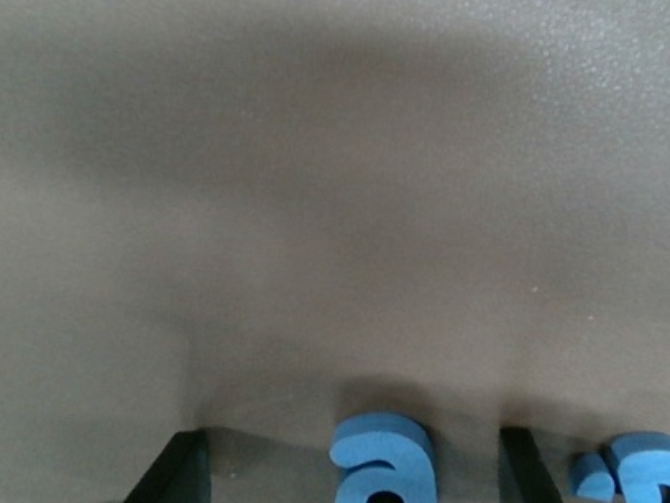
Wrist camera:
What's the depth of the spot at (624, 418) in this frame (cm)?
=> I'd say 14.0 cm.
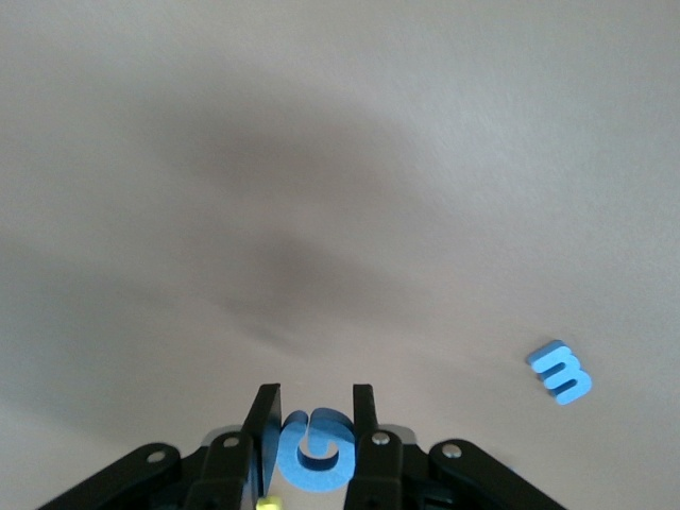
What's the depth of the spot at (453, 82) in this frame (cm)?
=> I'd say 20.9 cm.
